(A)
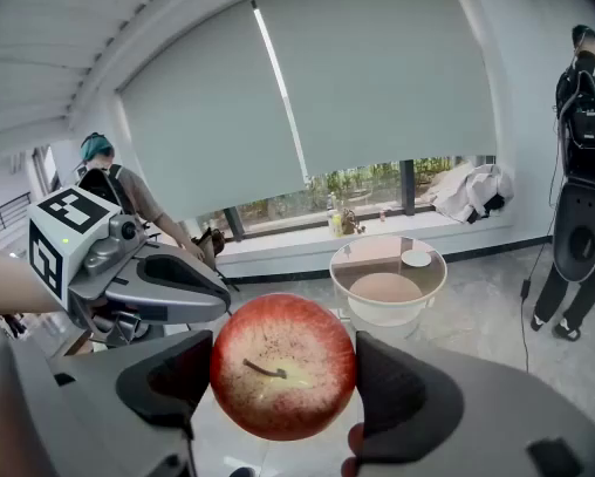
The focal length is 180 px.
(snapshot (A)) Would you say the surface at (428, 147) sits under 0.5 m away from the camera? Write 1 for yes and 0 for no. 0
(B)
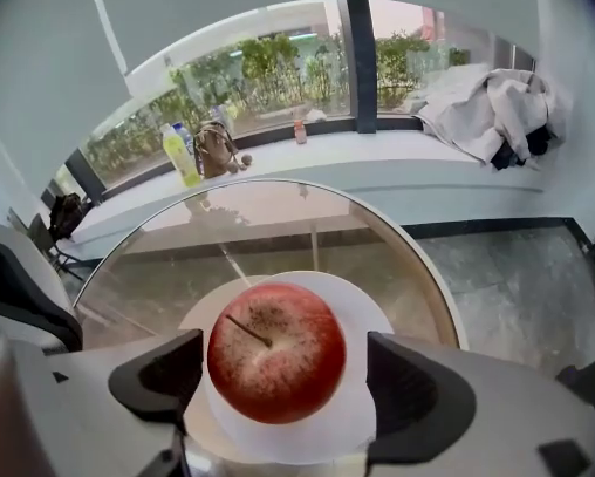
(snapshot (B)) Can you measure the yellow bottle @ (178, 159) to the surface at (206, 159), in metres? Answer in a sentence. It's about 0.11 m.
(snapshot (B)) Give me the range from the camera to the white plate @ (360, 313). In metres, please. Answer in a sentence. I'd say 0.16 m.
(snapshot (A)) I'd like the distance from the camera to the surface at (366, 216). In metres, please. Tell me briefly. 1.75 m, roughly.
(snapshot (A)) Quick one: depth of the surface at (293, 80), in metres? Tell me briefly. Close to 1.21 m.
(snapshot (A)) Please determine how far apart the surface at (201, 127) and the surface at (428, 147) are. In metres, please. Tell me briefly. Best guess: 2.09 m.
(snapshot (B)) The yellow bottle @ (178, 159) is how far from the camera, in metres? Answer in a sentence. I'd say 0.54 m.
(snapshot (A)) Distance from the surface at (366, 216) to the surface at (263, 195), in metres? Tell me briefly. About 1.04 m, straight-line.
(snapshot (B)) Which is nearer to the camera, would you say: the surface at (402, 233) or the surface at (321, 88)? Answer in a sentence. The nearer one is the surface at (402, 233).
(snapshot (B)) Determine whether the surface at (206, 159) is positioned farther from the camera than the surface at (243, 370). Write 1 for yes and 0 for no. 1
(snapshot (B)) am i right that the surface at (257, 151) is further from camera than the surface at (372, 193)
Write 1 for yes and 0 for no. 1
